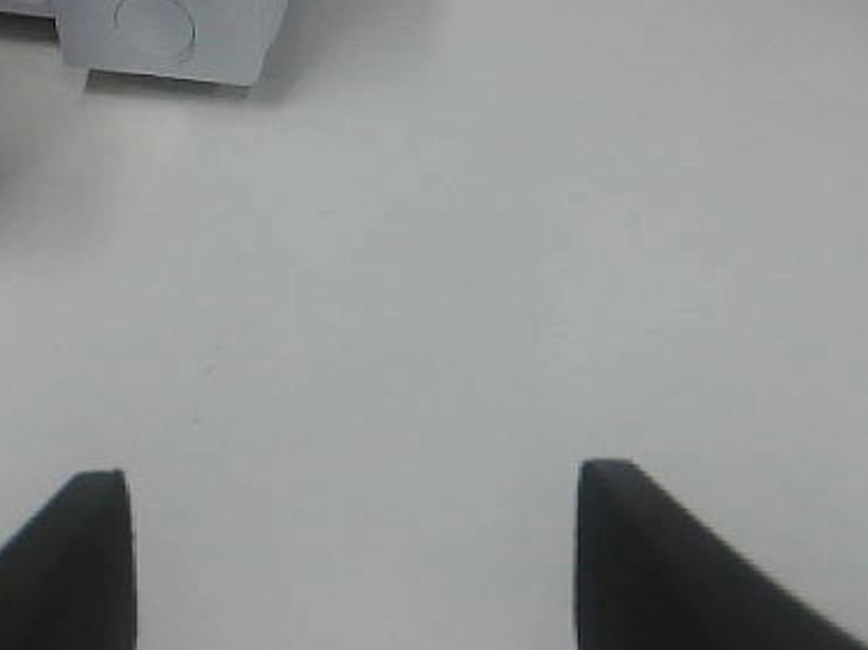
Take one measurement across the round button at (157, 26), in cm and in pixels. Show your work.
True size ≈ 3.5 cm
Edge pixels: (117, 26), (193, 26)
Apparent size = 193 − 117 = 76 px
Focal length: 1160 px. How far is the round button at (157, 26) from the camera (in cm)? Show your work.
Distance = focal length × true size / apparent size = 1160 × 3.5 / 76 = 53.4 cm
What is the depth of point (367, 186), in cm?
51.6
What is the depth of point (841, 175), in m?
0.54
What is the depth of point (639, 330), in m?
0.47
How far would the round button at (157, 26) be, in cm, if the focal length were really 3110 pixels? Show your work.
Distance = focal length × true size / apparent size = 3110 × 3.5 / 76 = 143.2 cm
